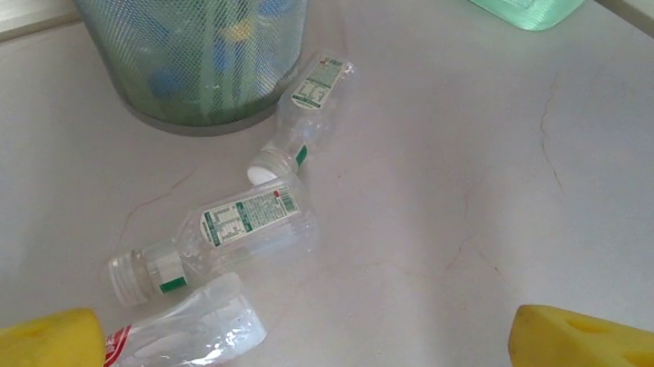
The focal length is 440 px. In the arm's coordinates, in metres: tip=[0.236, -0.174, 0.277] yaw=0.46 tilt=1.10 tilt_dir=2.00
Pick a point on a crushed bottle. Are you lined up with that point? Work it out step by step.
Crushed bottle: pixel (181, 347)
Going straight down, the gripper lands: below the image
Gap right in the image ≈ -0.067 m
Gap up in the image ≈ 0.050 m
Image right, in the arm's axes = (cos(yaw), sin(yaw)) = (cos(0.46), sin(0.46)) = (0.896, 0.444)
Image up, in the arm's axes = (-sin(yaw), cos(yaw)) = (-0.444, 0.896)
Move = gap right × image right + gap up × image up = -0.067 × (0.896, 0.444) + 0.050 × (-0.444, 0.896) = (-0.082, 0.015) m
New position = tip + move = (0.236, -0.174) + (-0.082, 0.015) = (0.154, -0.159) m
Distance to move = √((-0.082)² + 0.015²) = 0.083 m
Lined up (within 0.02 m)? 0.083 ≥ 0.02, so no
